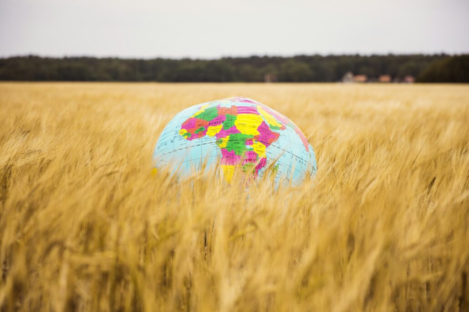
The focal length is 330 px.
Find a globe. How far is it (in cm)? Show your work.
Pixel: (236, 142)
Opposite edges: (161, 133), (313, 152)
Apparent size = √((313 − 161)² + (152 − 133)²) = 153 px
True size ≈ 37.0 cm
Distance = focal length × true size ÷ apparent size = 330 × 37.0 ÷ 153 = 79.8 cm
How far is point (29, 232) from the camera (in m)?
0.468
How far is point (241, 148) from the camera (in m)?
0.753
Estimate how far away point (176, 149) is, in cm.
78.4
